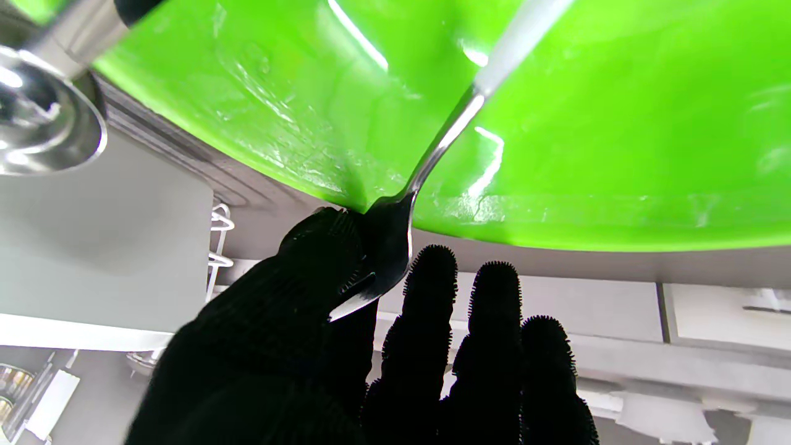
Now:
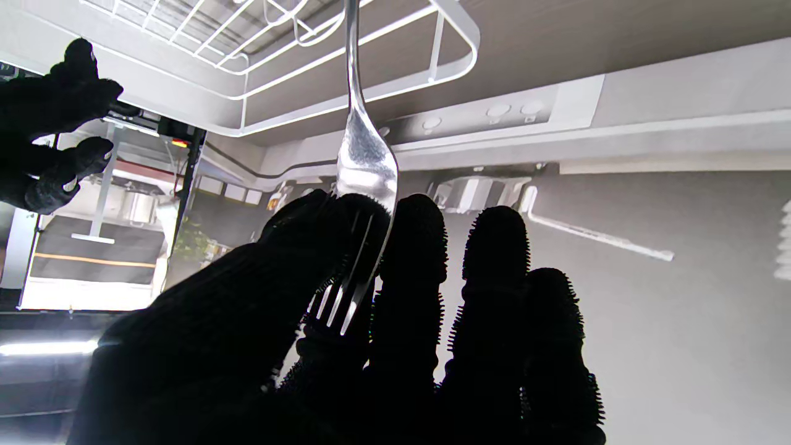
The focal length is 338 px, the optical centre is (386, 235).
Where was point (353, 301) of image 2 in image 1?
moved
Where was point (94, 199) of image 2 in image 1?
out of view
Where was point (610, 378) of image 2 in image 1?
out of view
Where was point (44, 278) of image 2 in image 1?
out of view
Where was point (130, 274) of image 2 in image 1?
out of view
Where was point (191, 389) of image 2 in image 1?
on the gripper
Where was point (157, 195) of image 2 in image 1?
out of view
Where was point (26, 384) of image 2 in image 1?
out of view
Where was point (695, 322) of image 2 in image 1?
out of view
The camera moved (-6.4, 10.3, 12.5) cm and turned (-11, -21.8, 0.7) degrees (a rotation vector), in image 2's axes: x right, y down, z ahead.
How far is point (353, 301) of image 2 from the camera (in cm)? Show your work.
In image 1: it moved, so can't triangulate
Depth ≈ 11.0 cm
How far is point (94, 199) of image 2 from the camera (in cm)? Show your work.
In image 1: out of view, so can't triangulate
Depth ≈ 231.9 cm
